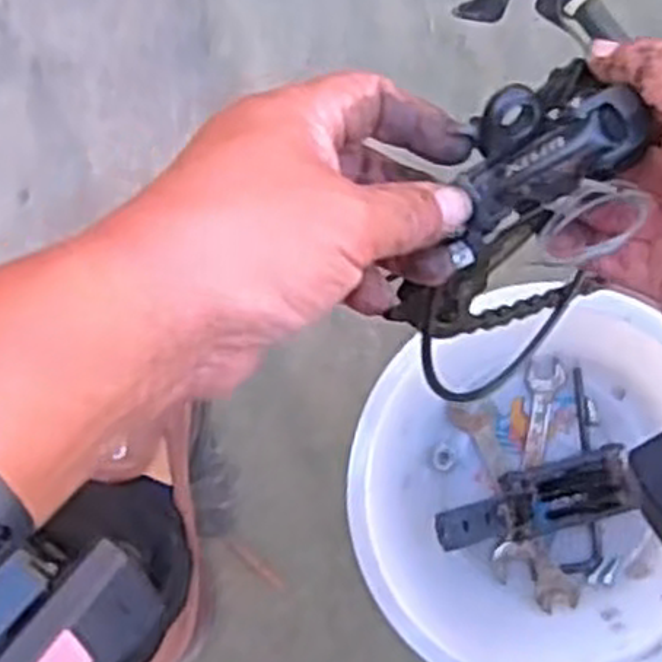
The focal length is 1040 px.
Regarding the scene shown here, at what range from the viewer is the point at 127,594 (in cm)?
31.3

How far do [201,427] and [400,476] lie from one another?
0.473 feet

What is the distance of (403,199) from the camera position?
0.344 metres

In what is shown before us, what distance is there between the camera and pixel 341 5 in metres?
0.741

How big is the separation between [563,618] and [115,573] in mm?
451

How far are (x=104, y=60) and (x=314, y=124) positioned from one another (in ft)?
1.575

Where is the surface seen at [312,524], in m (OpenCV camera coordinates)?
(-0.009, 0.132, 0.746)

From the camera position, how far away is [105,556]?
12.25 inches

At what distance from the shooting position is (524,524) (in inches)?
27.46

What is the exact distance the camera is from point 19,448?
0.278 metres

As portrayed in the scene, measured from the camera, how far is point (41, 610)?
295 millimetres

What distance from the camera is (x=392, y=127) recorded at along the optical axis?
1.217 ft

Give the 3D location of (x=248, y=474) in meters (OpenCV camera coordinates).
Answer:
(-0.053, 0.098, 0.754)

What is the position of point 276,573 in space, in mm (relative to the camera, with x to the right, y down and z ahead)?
(-34, 166, 752)

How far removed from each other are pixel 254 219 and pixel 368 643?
499 millimetres

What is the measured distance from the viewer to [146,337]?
297 millimetres
